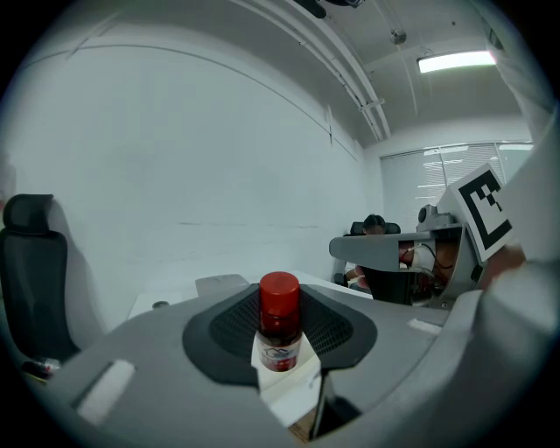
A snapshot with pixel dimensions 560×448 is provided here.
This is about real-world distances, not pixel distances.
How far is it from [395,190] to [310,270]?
214.0cm

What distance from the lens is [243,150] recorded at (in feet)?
2.216

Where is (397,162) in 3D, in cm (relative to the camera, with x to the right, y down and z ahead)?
(207.9, -106.0, 175.6)

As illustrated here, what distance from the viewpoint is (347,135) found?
1.725 m

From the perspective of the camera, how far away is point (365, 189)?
6.834 ft

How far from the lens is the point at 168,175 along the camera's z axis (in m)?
0.448

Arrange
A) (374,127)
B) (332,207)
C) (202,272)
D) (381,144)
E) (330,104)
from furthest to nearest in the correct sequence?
(381,144) > (374,127) > (330,104) > (332,207) > (202,272)

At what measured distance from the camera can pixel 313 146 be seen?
1.097 metres

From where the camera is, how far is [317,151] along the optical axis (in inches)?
44.40

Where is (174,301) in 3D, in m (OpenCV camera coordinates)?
(-0.407, 0.307, 0.384)

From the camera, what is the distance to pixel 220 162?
59.8 centimetres

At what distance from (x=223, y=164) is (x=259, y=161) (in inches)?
8.77

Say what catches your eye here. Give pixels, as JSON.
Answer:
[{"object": "small red-capped bottle", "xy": [278, 324]}]

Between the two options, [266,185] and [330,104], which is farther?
[330,104]

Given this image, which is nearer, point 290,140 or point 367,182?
point 290,140

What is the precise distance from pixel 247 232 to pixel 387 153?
2.778m

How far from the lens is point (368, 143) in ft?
7.001

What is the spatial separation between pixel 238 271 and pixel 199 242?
9.95 inches
